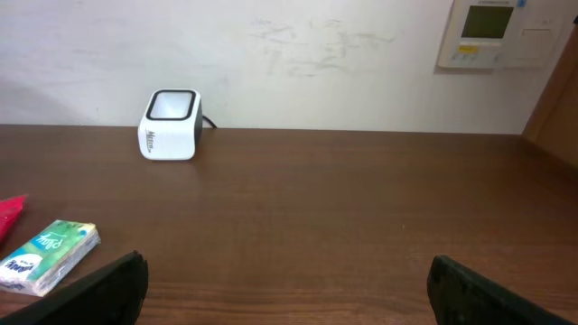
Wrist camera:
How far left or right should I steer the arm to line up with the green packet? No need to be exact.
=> left by 23 centimetres
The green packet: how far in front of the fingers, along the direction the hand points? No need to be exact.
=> 12 centimetres
